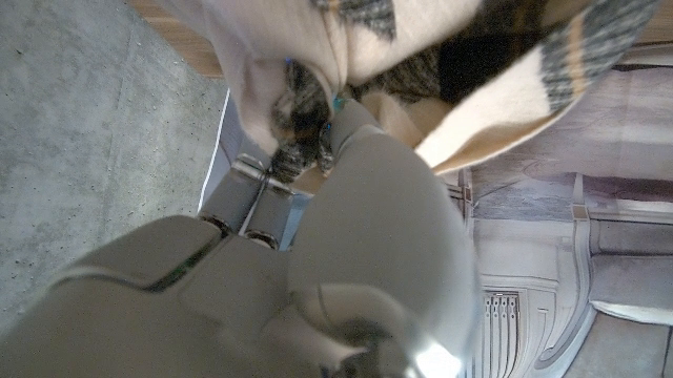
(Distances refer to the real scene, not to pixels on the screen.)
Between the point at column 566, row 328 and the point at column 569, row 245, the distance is 0.13 m.
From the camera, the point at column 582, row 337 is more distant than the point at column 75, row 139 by 0.07 m.
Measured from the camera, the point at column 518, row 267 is 0.38 m away.
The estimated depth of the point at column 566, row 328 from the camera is 0.39 m.
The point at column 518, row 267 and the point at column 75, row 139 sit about 0.70 m from each other.
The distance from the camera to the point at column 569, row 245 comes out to 0.38 m.
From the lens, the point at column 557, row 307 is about 0.37 m away.
